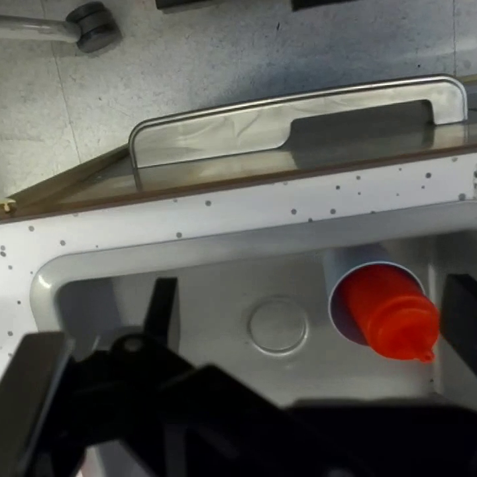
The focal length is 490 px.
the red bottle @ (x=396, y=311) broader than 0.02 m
Yep
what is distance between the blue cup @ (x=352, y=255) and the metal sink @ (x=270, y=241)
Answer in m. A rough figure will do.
Roughly 0.05 m.
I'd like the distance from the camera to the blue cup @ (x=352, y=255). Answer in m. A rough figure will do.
0.25 m.
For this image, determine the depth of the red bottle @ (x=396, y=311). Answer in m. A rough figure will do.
Roughly 0.22 m.
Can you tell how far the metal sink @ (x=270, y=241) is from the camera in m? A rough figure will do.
That's 0.24 m.
